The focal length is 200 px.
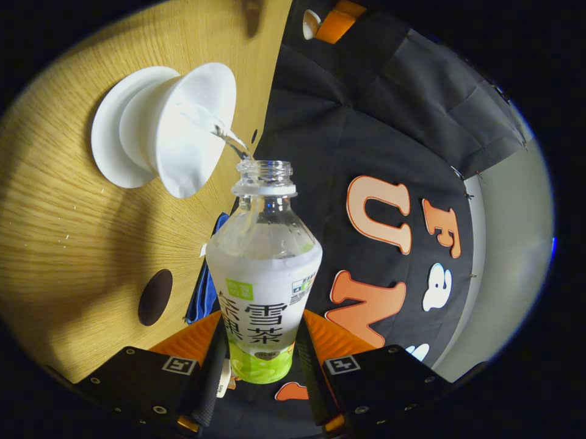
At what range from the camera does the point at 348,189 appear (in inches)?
26.30

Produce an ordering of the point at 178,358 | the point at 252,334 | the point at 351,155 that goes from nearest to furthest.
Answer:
the point at 178,358 < the point at 252,334 < the point at 351,155

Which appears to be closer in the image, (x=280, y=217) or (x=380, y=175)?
(x=280, y=217)

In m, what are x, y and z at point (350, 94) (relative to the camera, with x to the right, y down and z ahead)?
(0.274, -0.602, 0.653)

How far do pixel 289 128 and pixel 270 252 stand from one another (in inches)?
29.02

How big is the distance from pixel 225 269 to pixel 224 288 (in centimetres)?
1.3

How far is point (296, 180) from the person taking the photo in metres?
0.646

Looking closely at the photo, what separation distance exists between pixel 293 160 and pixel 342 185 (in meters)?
0.196

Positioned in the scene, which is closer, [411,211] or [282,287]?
[282,287]

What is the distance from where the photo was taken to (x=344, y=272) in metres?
0.583

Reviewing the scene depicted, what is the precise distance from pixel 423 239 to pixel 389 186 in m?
0.290

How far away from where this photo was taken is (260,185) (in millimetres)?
85

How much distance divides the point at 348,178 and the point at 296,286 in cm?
66.2

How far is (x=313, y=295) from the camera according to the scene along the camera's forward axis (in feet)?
1.802

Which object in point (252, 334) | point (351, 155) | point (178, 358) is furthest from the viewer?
point (351, 155)

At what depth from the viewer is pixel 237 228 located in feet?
0.281

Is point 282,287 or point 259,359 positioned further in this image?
point 259,359

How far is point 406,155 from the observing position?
29.35 inches

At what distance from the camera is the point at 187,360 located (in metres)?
0.058

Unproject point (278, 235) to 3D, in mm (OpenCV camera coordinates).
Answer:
(-6, 8, 86)

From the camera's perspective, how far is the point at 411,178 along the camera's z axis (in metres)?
0.734

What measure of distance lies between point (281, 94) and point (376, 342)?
111.7 cm

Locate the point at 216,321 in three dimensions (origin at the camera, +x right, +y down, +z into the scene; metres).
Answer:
(-0.050, 0.081, 0.110)
